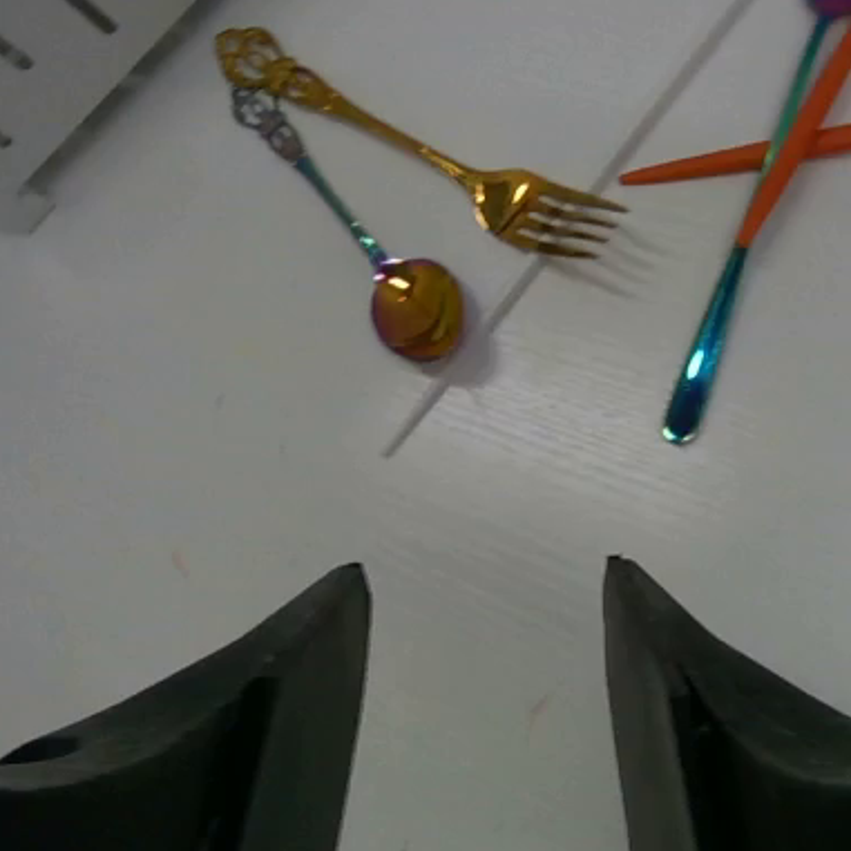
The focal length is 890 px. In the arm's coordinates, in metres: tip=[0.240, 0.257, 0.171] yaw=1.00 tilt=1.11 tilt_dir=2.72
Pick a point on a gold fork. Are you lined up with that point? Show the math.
Gold fork: pixel (528, 211)
Where the gripper would land if it went straight down: (637, 618)
Gap right in the image ≈ -0.030 m
Gap up in the image ≈ 0.143 m
Image right, in the arm's axes = (cos(yaw), sin(yaw)) = (cos(1.00), sin(1.00)) = (0.540, 0.841)
Image up, in the arm's axes = (-sin(yaw), cos(yaw)) = (-0.841, 0.540)
Move = gap right · image right + gap up · image up = -0.030 · (0.540, 0.841) + 0.143 · (-0.841, 0.540) = (-0.136, 0.052) m
New position = tip + move = (0.240, 0.257) + (-0.136, 0.052) = (0.104, 0.309) m
Distance to move = √((-0.136)² + 0.052²) = 0.146 m
Lined up (within 0.02 m)? 0.146 ≥ 0.02, so no
